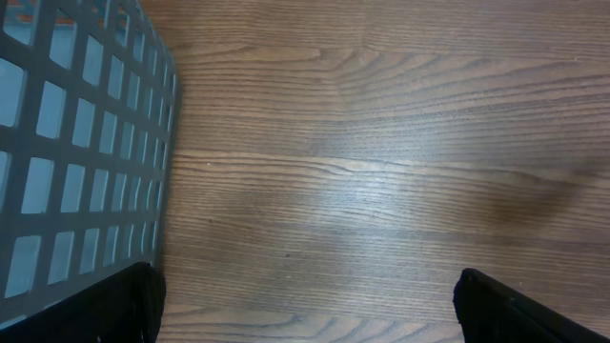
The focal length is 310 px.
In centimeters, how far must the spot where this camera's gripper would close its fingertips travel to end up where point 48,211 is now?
13.9

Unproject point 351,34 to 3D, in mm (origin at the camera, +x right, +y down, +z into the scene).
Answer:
(51, -157, 350)

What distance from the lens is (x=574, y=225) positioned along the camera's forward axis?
0.321m

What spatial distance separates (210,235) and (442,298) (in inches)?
9.87

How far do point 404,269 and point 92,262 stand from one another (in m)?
0.272

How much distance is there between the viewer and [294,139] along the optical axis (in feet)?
1.108

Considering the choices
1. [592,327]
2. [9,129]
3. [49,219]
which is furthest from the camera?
[592,327]

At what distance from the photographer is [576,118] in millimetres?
334

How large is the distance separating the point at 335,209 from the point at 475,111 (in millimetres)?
187

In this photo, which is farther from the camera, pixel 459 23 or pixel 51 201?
pixel 459 23

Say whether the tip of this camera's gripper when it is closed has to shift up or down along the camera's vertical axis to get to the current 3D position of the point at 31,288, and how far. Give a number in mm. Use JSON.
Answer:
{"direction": "down", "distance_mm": 21}

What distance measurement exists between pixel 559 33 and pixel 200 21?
1.342 feet

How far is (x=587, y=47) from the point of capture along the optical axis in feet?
1.124

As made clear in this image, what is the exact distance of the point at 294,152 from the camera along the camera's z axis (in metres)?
0.336

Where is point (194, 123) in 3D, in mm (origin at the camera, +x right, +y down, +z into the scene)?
(-124, -55, 343)

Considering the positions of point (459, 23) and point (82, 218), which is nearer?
point (82, 218)

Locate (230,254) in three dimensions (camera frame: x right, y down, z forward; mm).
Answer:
(-81, 87, 326)

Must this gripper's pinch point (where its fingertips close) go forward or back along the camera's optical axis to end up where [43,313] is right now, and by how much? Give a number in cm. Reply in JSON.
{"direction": "back", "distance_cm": 3.3}

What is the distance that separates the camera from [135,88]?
22.7 centimetres

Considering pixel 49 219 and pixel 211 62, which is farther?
pixel 211 62

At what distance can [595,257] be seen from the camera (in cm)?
31.7

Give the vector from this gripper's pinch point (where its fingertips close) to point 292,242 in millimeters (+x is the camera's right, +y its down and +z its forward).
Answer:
(-14, 40, 231)

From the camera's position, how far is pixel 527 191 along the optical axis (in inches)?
12.83

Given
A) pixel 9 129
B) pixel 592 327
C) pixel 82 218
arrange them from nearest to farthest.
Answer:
1. pixel 9 129
2. pixel 82 218
3. pixel 592 327

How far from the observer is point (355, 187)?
330 mm

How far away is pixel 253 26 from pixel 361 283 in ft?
1.014

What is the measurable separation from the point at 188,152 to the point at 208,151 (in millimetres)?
22
